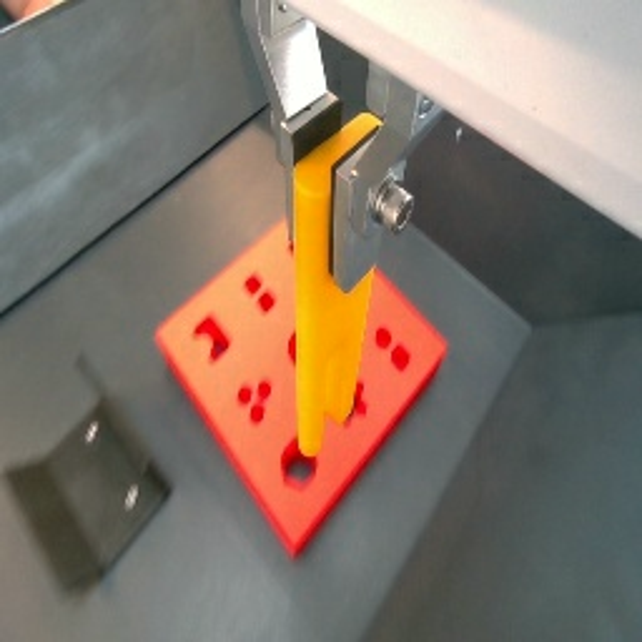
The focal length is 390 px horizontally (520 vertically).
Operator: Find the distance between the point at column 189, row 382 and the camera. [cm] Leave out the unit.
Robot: 40.5
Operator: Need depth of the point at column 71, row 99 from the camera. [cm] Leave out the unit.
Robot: 51.7
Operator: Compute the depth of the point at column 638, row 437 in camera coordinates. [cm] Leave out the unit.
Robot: 32.5
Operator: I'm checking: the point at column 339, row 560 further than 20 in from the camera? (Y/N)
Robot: N
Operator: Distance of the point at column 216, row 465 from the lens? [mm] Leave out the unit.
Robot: 420
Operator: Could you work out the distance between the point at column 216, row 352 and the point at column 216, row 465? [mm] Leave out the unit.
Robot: 92
